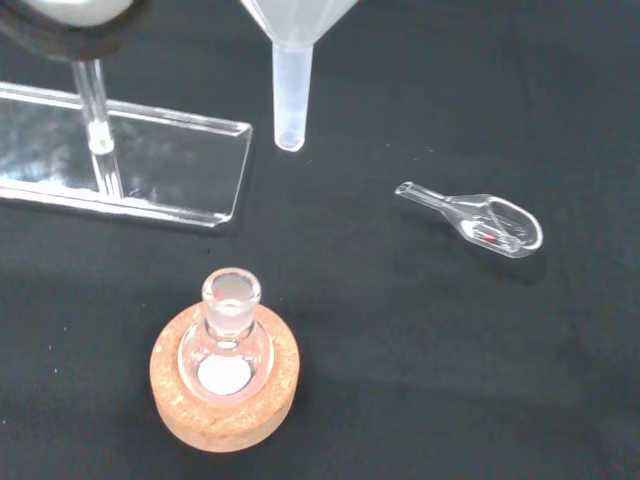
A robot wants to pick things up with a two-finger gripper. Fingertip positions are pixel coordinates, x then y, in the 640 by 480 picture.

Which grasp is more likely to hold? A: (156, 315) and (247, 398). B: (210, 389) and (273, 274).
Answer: B

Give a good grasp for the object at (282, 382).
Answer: [[143, 386], [303, 302]]

